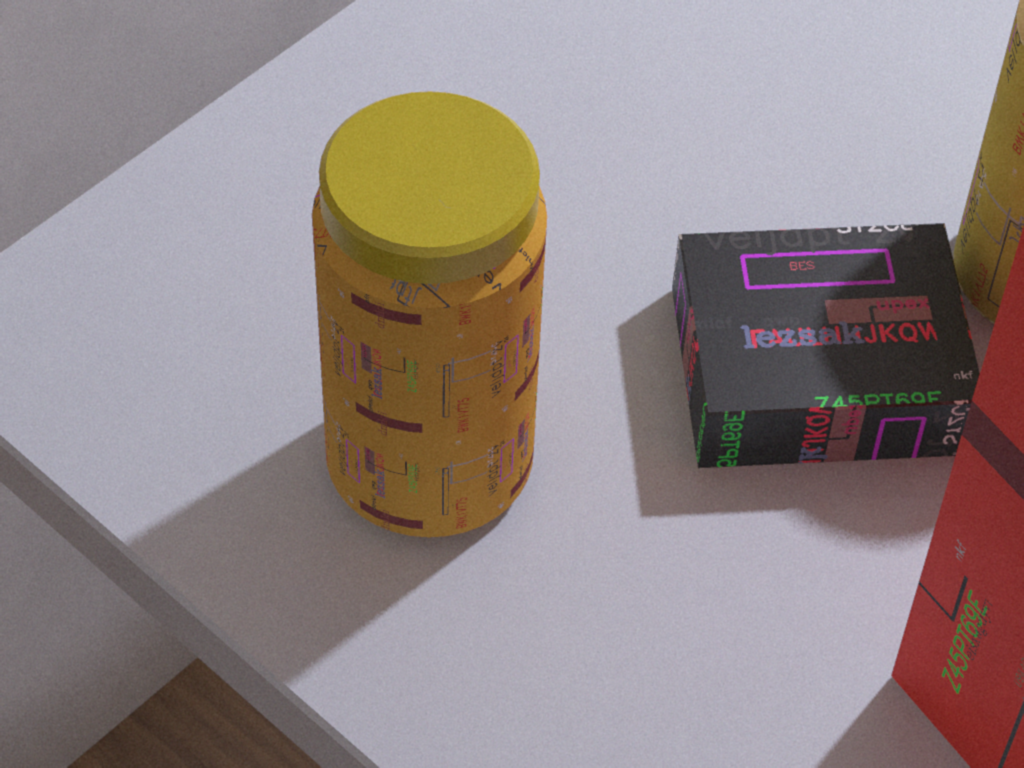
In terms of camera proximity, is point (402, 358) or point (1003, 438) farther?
point (402, 358)

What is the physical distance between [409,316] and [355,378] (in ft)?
0.137

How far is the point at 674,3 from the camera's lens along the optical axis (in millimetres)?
914

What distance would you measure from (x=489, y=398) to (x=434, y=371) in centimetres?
2.5

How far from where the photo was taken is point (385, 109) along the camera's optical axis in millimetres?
690

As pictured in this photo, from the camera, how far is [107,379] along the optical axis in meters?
0.805

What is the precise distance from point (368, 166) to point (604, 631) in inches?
6.62

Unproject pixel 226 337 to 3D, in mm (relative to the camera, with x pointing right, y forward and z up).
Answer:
(-94, 817, 15)

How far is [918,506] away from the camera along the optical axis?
30.87 inches

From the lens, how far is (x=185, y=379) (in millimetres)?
806

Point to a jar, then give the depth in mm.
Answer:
(429, 310), 675 mm

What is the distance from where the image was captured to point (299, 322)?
82.1cm

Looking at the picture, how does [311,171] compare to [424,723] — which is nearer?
[424,723]

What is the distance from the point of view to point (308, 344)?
816 mm

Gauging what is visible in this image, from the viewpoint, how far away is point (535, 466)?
31.08 inches

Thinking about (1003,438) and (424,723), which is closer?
(1003,438)

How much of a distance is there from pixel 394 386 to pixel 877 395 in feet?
0.528

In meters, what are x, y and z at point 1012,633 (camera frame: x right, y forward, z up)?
(0.135, 0.671, -0.067)
